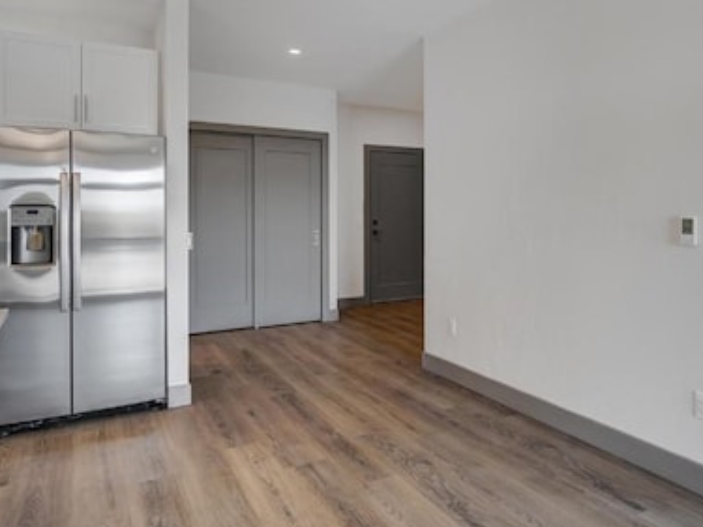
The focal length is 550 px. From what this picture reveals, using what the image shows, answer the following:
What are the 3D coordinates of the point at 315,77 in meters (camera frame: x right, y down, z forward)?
(-0.35, -2.00, 5.87)

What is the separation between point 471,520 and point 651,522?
2.46 feet

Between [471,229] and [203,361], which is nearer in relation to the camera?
[471,229]

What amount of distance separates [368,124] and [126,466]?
518 cm

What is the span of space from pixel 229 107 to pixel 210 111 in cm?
19

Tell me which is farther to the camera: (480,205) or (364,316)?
(364,316)

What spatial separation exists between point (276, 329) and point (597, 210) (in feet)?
13.9

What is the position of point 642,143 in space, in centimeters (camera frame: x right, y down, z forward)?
(146, -60, 249)

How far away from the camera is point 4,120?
12.4 feet

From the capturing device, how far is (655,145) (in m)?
2.43

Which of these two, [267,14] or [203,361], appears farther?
[203,361]

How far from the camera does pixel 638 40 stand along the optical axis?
8.12 feet

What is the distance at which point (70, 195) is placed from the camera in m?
3.66

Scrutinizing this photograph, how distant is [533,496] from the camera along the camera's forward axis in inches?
97.7

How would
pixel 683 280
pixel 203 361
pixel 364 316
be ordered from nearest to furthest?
pixel 683 280 < pixel 203 361 < pixel 364 316

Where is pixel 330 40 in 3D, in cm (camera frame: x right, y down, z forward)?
(-15, -189, 457)

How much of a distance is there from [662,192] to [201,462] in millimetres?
2722

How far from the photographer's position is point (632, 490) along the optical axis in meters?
2.43

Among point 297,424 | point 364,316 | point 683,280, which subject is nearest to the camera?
point 683,280

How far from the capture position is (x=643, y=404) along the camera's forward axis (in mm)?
2578

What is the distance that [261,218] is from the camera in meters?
6.28

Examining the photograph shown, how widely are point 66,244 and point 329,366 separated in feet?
6.96

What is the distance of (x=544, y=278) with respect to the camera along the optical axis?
126 inches
